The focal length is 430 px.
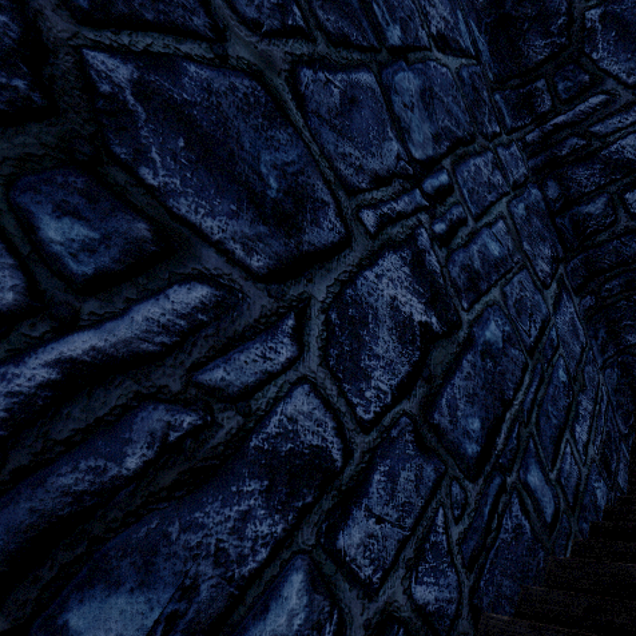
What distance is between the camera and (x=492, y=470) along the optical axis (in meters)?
2.14

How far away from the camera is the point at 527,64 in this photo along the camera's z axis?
4.05 metres

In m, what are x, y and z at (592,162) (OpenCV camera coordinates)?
(2.65, -1.48, 4.07)

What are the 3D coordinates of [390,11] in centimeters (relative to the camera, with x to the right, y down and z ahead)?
(44, -177, 266)

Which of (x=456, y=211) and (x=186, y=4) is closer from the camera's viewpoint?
(x=186, y=4)

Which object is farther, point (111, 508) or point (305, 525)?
point (305, 525)

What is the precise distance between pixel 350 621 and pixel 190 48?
1917mm

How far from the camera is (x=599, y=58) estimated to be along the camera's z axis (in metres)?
3.78

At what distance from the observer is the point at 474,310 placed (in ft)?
8.09

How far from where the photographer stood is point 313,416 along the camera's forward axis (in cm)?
142

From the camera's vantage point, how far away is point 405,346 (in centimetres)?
189

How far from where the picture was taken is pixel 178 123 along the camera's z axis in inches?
54.7

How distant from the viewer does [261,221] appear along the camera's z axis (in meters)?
1.51

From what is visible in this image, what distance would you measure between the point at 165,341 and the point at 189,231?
0.34m

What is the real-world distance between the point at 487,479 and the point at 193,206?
6.08 feet

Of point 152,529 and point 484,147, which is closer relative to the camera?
point 152,529

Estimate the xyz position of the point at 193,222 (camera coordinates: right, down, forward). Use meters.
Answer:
(-0.36, -0.27, 1.32)

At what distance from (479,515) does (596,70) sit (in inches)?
158

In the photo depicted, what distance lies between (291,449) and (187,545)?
0.40m

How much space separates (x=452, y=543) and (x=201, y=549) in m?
1.19

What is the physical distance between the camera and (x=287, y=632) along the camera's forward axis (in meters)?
1.14

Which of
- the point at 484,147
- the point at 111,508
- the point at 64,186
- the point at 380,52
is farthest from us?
the point at 484,147

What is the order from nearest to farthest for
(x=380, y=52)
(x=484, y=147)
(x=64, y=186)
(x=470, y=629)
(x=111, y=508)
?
(x=111, y=508) → (x=64, y=186) → (x=470, y=629) → (x=380, y=52) → (x=484, y=147)
